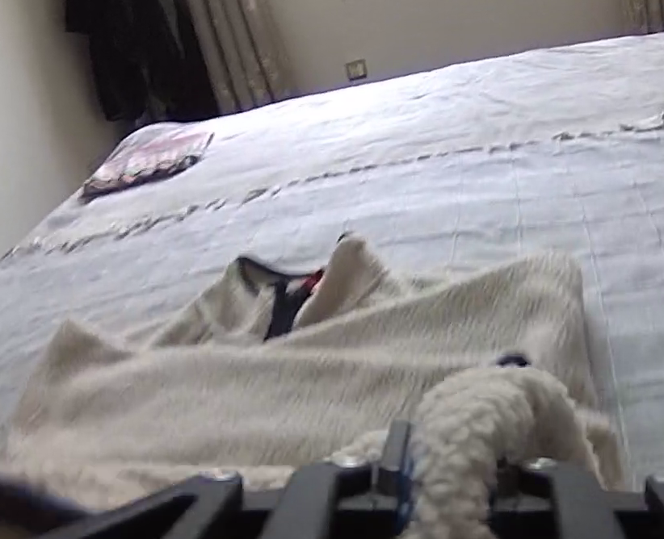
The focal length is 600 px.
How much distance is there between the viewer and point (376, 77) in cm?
247.1

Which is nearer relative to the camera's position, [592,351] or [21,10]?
[592,351]

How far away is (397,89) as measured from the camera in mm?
1362

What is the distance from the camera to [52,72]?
2.124m

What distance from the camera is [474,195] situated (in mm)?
719

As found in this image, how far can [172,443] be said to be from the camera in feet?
1.353

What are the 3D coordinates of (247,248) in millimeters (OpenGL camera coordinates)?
(-112, 27, -787)

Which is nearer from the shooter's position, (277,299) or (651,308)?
(651,308)

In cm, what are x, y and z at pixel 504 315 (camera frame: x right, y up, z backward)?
(12.7, -3.4, -43.0)

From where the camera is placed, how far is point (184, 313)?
0.622 m

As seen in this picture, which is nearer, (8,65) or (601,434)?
(601,434)

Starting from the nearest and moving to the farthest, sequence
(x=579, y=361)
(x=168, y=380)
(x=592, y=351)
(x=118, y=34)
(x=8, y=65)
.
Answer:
1. (x=579, y=361)
2. (x=592, y=351)
3. (x=168, y=380)
4. (x=8, y=65)
5. (x=118, y=34)

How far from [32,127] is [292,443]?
2096 millimetres

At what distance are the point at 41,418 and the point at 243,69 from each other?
2138 mm

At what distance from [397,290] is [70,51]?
2.250 m

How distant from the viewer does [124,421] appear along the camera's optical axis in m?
0.464

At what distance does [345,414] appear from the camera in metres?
0.386

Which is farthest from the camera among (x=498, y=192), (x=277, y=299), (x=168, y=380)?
(x=498, y=192)

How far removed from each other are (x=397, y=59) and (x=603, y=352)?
2213 mm

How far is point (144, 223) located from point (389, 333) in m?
0.692

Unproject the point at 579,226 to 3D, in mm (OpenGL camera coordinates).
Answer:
(254, 47, -582)

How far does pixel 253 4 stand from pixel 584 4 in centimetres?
133.8

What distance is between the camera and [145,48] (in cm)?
226.1
